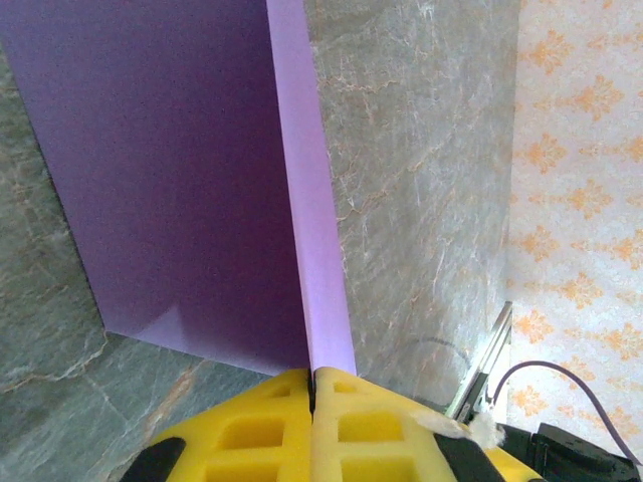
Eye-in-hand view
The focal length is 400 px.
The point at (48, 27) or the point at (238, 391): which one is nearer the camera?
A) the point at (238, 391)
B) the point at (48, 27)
B) the point at (48, 27)

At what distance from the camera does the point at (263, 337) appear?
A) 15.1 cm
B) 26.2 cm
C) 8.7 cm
C) 8.7 cm

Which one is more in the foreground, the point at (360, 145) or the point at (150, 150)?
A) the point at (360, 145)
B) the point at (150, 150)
B) the point at (150, 150)

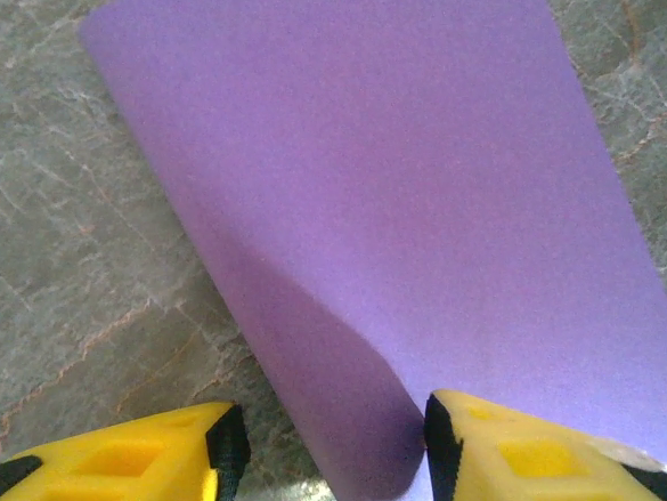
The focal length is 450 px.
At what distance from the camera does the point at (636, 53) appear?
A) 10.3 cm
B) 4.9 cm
A) 10.3 cm

